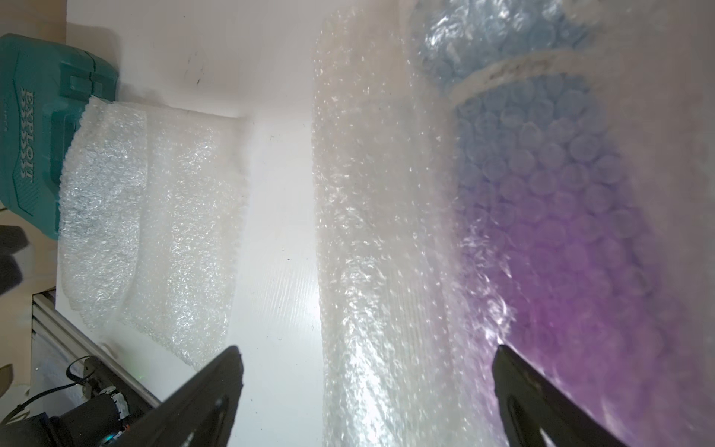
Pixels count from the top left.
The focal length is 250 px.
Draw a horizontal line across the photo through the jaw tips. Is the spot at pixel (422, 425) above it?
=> no
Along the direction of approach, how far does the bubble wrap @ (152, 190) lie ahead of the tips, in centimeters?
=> 23.9 cm
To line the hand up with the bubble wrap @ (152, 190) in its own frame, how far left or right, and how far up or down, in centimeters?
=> 26.7 cm left / 2.2 cm down
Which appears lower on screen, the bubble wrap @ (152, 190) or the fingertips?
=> the fingertips
